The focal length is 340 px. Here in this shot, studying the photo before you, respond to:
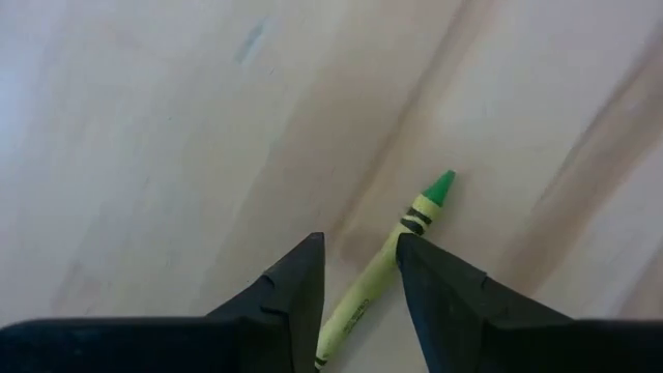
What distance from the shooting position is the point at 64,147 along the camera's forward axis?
114mm

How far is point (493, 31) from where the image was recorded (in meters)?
0.102

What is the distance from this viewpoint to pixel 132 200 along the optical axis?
117mm

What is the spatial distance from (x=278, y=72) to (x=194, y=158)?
0.040 m

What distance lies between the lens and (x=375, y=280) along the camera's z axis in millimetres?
114

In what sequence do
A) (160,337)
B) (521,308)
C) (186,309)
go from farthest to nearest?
(186,309)
(521,308)
(160,337)

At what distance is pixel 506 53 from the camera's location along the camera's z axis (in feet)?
0.339

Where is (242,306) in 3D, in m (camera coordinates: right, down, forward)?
(-0.017, 0.021, 0.061)

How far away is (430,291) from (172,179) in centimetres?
9.0

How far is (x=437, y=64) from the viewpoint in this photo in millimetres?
105

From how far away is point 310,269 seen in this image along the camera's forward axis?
7.8 cm

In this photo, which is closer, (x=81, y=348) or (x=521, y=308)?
(x=81, y=348)

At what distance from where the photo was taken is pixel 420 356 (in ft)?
0.405

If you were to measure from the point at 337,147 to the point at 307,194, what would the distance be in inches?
0.74

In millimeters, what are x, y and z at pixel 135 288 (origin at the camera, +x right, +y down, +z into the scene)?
(-74, 37, 123)

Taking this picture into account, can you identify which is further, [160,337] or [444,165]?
[444,165]

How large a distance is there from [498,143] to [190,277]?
0.116 metres

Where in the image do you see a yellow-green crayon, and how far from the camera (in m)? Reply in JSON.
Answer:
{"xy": [379, 275], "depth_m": 0.114}
